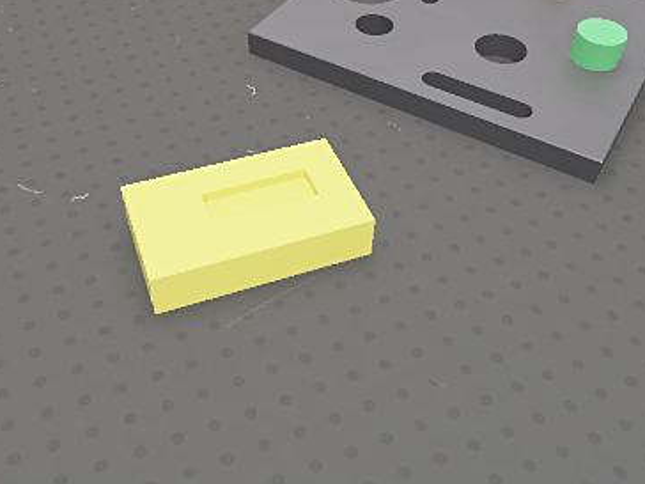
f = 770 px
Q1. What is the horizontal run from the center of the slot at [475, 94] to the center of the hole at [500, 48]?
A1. 3.8 centimetres.

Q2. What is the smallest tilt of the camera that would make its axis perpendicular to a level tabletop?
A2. 42 deg.

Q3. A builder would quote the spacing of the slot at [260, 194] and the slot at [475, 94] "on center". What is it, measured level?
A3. 11.1 centimetres.

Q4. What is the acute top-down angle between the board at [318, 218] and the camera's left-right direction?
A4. 22 deg.

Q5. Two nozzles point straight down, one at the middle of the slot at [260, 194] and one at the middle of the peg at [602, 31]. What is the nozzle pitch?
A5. 17.3 centimetres.

